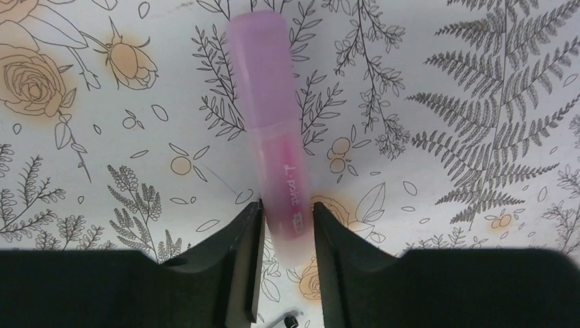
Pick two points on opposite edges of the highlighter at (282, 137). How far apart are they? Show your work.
True size ~ 2.3 cm
Edge pixels: (251, 143), (300, 134)
Size in the image = sqrt((300 - 251)**2 + (143 - 134)**2) = 50 px
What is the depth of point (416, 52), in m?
0.135
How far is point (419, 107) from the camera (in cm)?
14.6
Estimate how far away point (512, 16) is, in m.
0.136
